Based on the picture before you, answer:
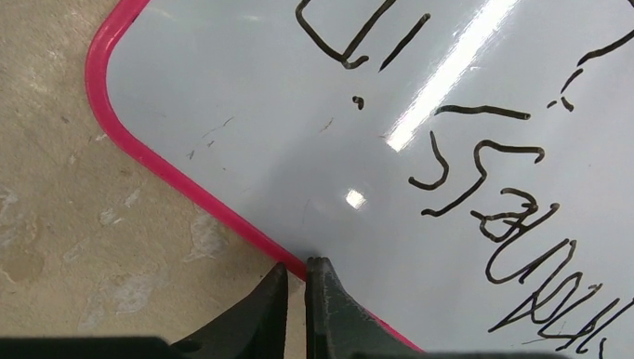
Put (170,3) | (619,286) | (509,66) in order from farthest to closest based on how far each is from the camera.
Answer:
(619,286) > (509,66) > (170,3)

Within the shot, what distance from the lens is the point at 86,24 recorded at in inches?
4.70

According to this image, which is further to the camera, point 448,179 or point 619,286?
point 619,286

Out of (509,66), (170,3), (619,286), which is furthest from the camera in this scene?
(619,286)

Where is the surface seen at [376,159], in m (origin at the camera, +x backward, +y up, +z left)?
(-0.142, 0.007, -0.021)

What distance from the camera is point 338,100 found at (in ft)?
0.439

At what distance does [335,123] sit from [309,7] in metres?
0.036

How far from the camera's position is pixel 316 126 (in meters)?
0.136

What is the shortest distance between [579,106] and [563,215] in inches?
1.75

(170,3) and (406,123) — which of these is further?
(406,123)

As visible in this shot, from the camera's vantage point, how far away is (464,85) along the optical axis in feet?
0.454

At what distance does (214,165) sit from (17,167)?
0.061 metres

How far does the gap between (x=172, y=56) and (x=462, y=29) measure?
0.093 meters

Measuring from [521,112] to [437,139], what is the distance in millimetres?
33

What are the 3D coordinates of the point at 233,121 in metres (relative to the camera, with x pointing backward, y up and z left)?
(-0.131, 0.019, 0.027)

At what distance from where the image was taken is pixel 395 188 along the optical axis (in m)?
0.146

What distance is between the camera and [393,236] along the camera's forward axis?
0.152 meters

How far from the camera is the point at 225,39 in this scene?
12.4cm

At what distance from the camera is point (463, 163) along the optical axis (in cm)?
14.7

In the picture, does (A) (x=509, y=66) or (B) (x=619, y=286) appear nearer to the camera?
(A) (x=509, y=66)

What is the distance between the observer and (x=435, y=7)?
13.0 cm

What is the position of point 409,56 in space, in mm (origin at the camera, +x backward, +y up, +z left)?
(-133, 40, -31)

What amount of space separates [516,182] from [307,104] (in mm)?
87
